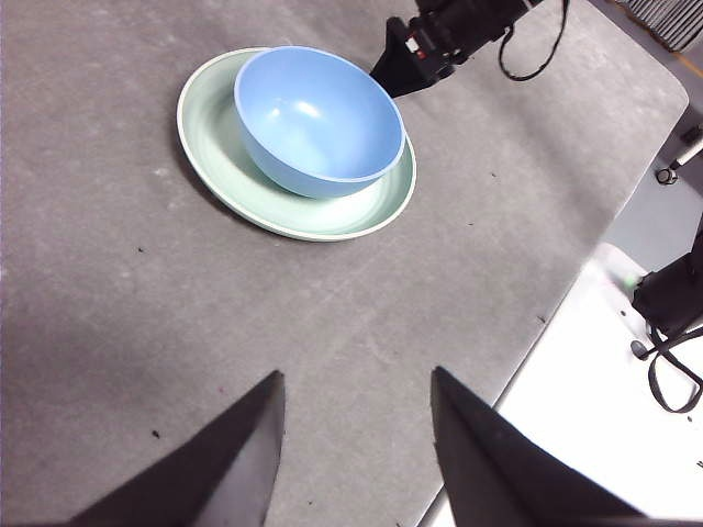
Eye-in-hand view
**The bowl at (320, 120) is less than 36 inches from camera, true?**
Yes.

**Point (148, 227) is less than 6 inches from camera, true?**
No.

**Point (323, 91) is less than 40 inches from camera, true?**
Yes.

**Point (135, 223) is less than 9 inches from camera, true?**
No.

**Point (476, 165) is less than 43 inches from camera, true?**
Yes.

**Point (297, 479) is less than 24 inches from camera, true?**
Yes.

